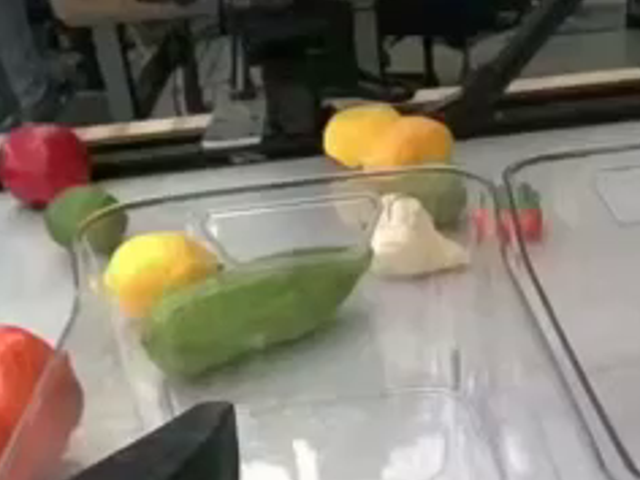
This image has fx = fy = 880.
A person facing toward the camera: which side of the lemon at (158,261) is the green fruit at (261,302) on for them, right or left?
Left.
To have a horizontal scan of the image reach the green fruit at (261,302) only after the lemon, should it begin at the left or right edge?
Left.
